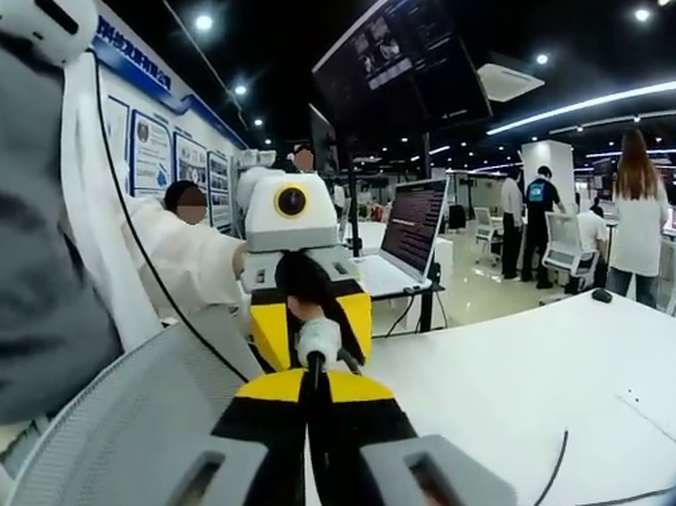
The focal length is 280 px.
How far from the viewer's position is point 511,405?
1.196ft

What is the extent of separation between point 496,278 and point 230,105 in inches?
178.15

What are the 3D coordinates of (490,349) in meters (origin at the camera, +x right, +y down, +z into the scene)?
(0.357, 0.225, 0.561)

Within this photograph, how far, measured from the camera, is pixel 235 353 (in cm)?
34.3

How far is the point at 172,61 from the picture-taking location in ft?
6.032

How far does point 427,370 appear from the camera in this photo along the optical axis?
518 mm

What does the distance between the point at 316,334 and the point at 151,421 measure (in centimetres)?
18.9

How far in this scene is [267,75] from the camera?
9.757 ft

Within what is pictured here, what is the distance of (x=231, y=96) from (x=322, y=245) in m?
4.009

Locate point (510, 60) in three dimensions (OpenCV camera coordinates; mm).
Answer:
(1852, -1980, 2004)

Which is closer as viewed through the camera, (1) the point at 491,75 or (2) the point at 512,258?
(1) the point at 491,75

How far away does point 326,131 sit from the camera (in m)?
1.424

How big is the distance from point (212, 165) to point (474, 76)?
353.4 centimetres

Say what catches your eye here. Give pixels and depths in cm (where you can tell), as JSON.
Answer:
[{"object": "black cable", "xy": [315, 372]}, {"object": "gland", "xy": [319, 342], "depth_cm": 12.3}]

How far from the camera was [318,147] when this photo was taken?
54.03 inches

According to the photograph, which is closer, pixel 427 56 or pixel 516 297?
pixel 427 56

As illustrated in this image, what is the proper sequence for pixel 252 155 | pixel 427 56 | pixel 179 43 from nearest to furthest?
pixel 427 56 < pixel 179 43 < pixel 252 155

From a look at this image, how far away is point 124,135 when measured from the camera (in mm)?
1345
